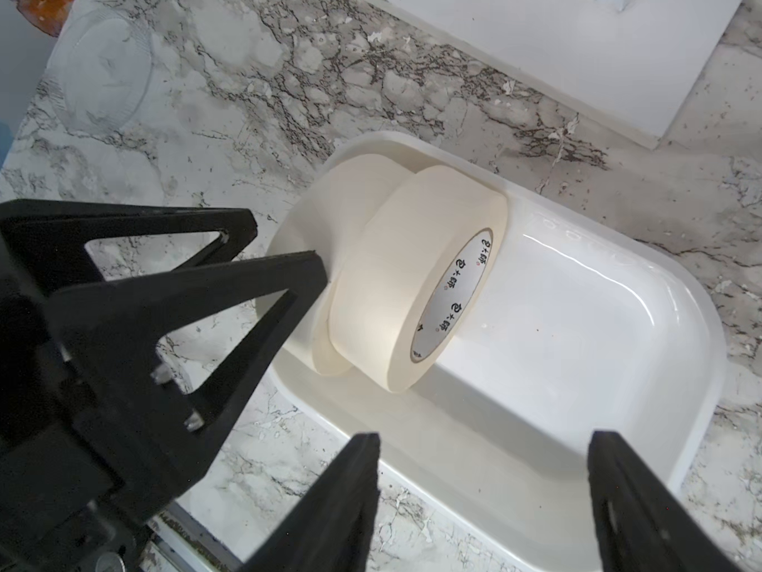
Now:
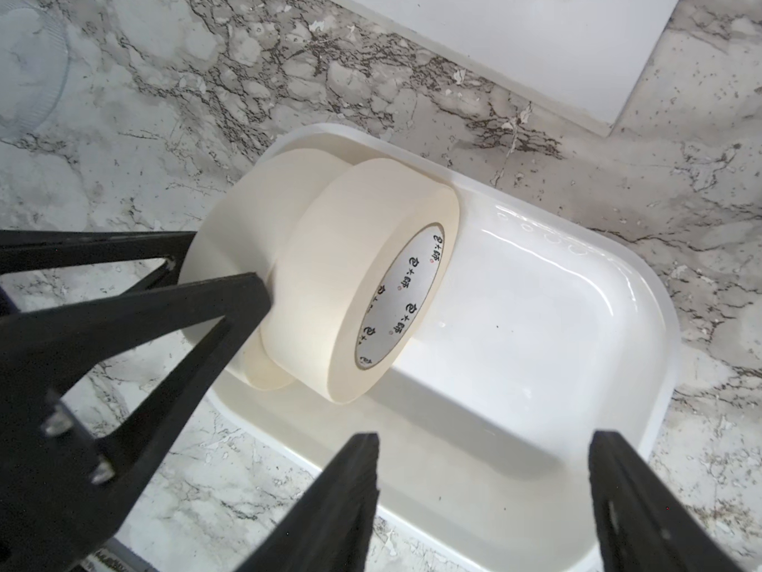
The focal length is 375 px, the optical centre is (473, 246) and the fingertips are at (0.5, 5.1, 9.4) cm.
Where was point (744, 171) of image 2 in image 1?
out of view
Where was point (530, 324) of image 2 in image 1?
[570, 330]
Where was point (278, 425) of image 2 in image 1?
[331, 409]
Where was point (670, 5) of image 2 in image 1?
[724, 20]
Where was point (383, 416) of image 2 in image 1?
[425, 409]
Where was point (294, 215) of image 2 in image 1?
[364, 217]
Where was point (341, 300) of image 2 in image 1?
[406, 297]
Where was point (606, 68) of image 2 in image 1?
[656, 82]
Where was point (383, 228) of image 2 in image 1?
[445, 232]
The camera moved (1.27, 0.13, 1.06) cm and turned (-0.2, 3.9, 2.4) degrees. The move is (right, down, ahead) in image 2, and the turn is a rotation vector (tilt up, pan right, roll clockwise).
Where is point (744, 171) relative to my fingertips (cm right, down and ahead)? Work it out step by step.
Same point in image 1: out of view, so can't triangulate
Estimated depth ~ 23.5 cm
Right of the camera ~ 17.0 cm
Down from the camera ~ -4.4 cm
Offset = (right, down, depth) - fingertips = (17.0, -4.4, 23.5) - (0.5, 5.1, 9.4) = (16.5, -9.5, 14.1) cm
Between the fingers? no
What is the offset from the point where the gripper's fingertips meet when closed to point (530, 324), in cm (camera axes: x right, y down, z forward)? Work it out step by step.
Same point in image 1: (570, 330)
Lens distortion: small
Corrected for the turn = (570, 330) rotated by (0.2, -3.9, -2.4) degrees = (546, 324)
Parallax in x = 546 - 530 = 16 px
Pixels from centre = 546 - 473 = 73 px
Depth = (focal length * move right - pixels from centre * move ahead) / parallax = (375 * 1.27 - 73 * 1.06) / 16 = (476.25 - 77.38) / 16 = 398.87 / 16 = 24.9 cm
Right of the camera ~ 3.8 cm
Down from the camera ~ 4.9 cm
Offset = (right, down, depth) - fingertips = (3.8, 4.9, 24.9) - (0.5, 5.1, 9.4) = (3.3, -0.2, 15.5) cm
Between the fingers? no
